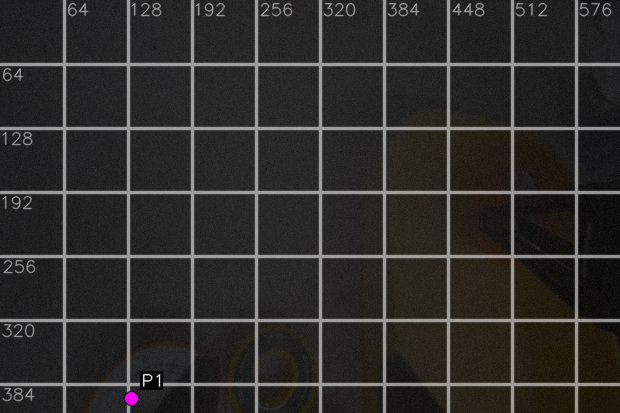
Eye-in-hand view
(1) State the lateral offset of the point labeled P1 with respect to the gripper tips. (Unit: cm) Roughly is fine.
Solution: left: 10 cm
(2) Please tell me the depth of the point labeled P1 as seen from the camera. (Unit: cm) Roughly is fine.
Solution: around 18 cm
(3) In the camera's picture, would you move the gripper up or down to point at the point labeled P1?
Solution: down
